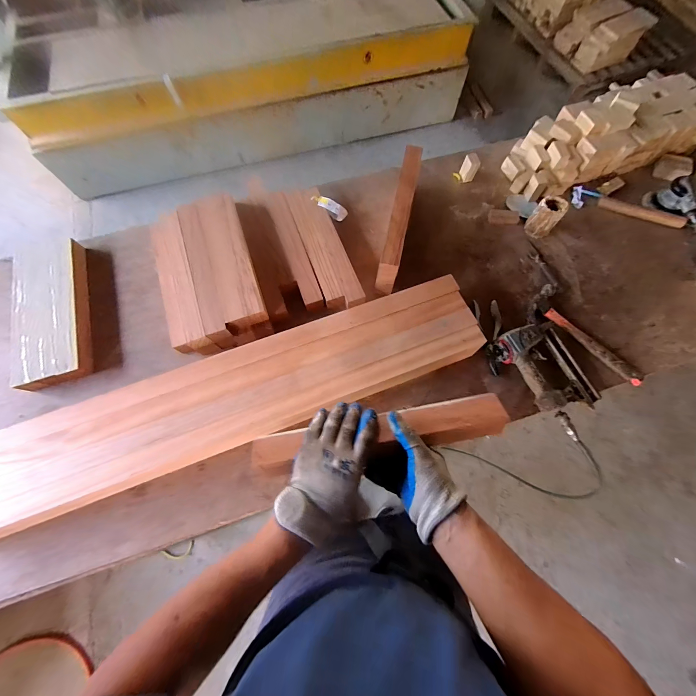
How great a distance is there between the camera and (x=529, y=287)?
76.7cm

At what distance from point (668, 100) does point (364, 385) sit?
1163mm

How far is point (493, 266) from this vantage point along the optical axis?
2.658 feet

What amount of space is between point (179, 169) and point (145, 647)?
7.151 ft

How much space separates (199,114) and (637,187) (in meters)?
1.903

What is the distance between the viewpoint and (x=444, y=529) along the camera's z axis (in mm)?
358

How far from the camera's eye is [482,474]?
128.1 cm

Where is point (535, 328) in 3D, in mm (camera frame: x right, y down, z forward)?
(425, -43, 668)

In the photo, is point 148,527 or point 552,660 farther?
point 148,527

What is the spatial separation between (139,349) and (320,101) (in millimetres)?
1701

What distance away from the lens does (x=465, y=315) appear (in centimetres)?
65.0

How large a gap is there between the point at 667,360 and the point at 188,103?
213.5cm

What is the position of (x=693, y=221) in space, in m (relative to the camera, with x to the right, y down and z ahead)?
(0.886, -0.324, 0.756)

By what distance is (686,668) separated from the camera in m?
1.028

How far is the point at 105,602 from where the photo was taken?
1.203m

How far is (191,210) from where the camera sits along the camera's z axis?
0.741m

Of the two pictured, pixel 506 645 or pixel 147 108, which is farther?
pixel 147 108

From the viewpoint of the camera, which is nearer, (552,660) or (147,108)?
(552,660)

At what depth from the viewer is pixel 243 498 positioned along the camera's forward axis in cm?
60.7

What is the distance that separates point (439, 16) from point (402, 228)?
1906 millimetres

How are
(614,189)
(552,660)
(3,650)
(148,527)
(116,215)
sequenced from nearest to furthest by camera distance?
1. (552,660)
2. (148,527)
3. (614,189)
4. (3,650)
5. (116,215)

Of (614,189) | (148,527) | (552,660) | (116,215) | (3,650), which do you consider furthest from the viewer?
(116,215)

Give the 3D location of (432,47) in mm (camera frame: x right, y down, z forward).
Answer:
(429, -1535, 1507)
